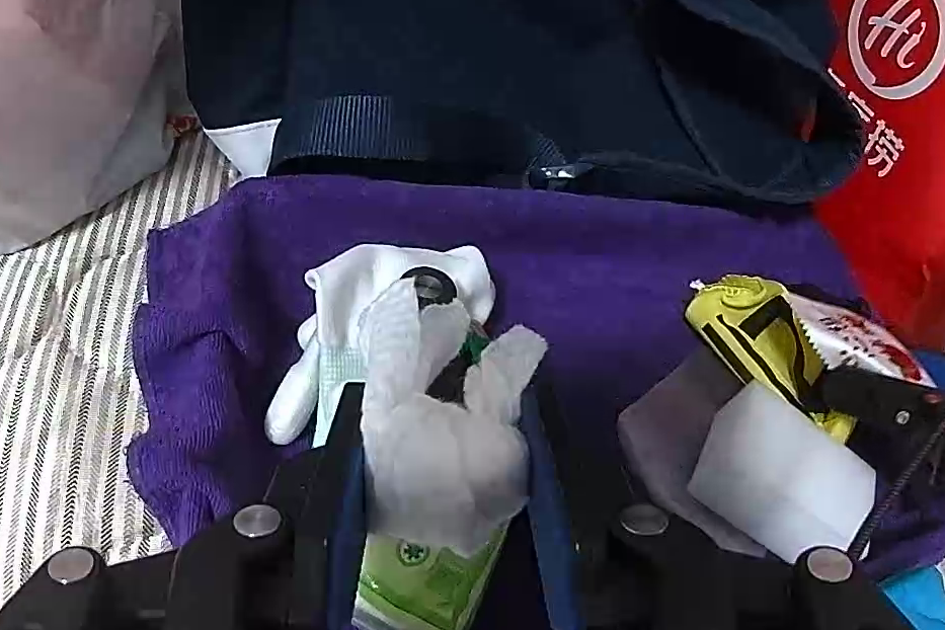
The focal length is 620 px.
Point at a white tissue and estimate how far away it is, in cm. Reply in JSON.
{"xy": [448, 470], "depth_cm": 10.2}
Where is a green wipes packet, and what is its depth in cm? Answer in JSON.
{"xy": [414, 594], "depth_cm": 15.7}
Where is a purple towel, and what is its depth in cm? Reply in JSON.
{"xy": [600, 273], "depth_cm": 30.6}
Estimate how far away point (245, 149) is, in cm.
28.4
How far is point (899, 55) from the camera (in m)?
0.282
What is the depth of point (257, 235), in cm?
25.4
